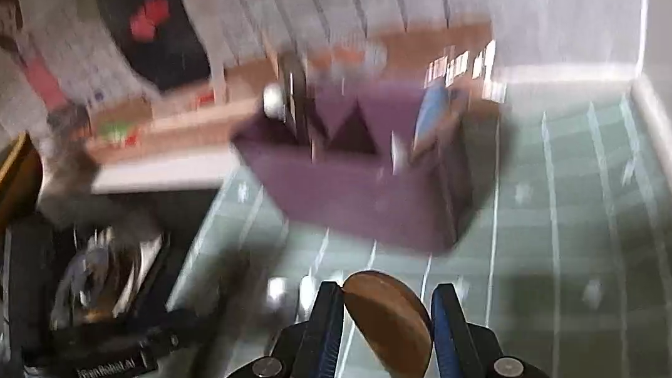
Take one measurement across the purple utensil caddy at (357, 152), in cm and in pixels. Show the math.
Actual span ≈ 12.7 cm
Edges: (340, 231), (372, 83)
Span in pixels = √((372 − 340)² + (231 − 83)²) = 151 px
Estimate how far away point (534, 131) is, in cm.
36.2
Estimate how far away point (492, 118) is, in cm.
38.2
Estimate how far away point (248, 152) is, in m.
0.296
